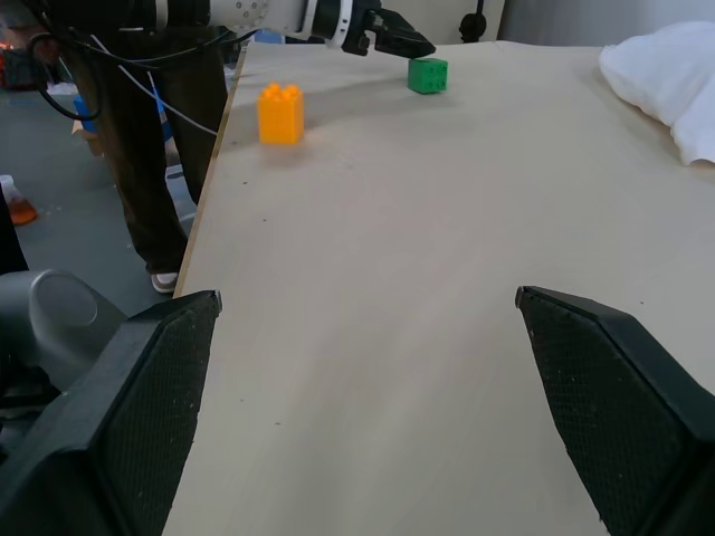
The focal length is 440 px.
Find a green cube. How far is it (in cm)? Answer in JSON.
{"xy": [428, 73], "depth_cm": 47.5}
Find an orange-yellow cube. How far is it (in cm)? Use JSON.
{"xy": [282, 125], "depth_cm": 36.9}
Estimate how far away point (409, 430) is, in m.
0.167
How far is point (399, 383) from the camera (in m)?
0.185
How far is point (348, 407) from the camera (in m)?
0.176
